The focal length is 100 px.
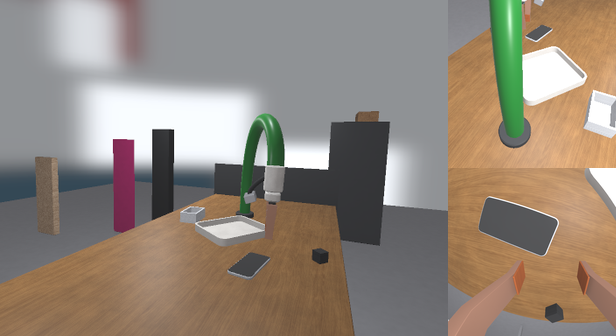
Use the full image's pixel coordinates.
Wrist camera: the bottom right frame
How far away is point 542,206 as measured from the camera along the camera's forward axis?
0.529 ft

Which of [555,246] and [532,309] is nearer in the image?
[555,246]

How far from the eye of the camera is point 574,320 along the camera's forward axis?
240 mm

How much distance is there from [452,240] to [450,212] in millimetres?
78

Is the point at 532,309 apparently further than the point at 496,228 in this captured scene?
Yes

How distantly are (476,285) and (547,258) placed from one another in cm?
22.8

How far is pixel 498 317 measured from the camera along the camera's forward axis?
1417mm

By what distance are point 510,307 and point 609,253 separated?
296 millimetres

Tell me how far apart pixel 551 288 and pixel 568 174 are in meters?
0.238

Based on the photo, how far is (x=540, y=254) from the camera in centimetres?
18.1

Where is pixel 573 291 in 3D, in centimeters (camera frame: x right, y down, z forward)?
(9.2, 9.4, 20.4)

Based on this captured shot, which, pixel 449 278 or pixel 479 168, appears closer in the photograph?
pixel 479 168

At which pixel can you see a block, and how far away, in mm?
[554, 313], 197 mm

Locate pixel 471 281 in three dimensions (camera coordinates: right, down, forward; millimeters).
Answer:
(-189, 85, 259)

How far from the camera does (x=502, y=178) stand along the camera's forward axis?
0.157 m

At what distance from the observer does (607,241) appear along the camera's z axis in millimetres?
154

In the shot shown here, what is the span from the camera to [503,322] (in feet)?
4.735

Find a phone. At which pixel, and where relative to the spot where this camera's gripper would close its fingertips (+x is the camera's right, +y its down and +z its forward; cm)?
[518,225], offset (-4.8, -6.7, 5.8)

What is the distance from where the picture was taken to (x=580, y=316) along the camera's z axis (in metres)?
0.230
